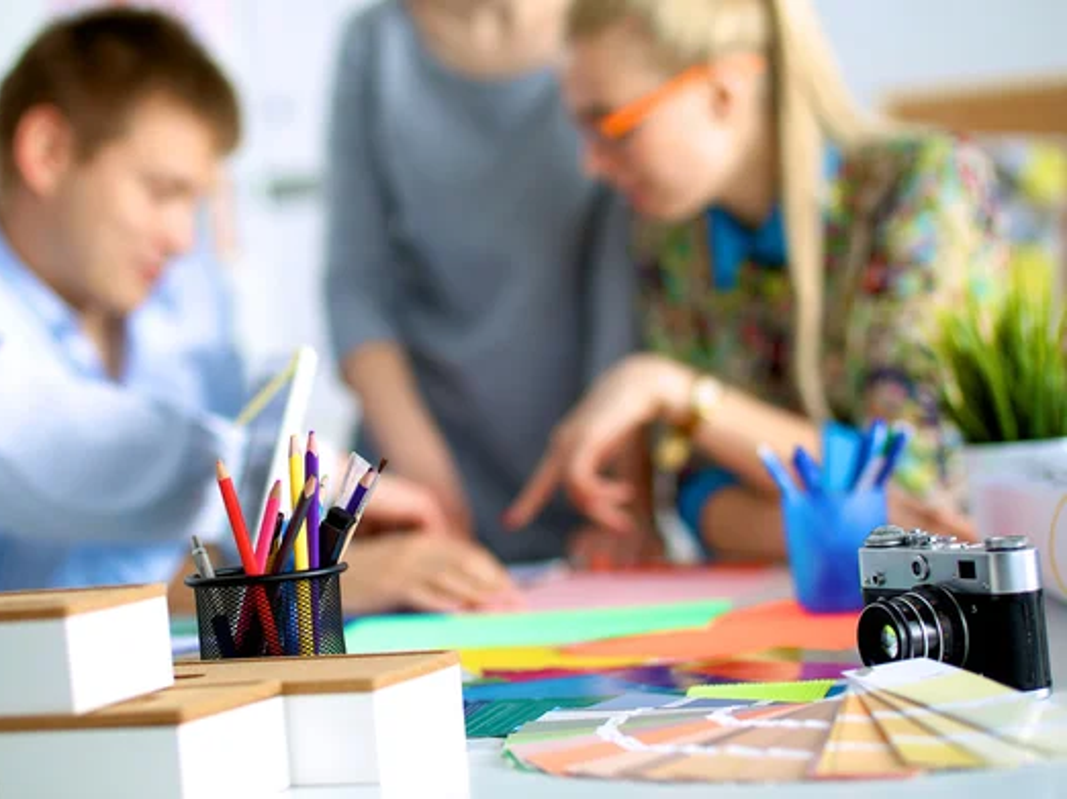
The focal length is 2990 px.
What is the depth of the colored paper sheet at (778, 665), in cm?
196.4
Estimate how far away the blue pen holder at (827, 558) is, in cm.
224.9
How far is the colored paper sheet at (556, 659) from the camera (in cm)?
207.8
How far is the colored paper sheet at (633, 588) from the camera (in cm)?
255.5
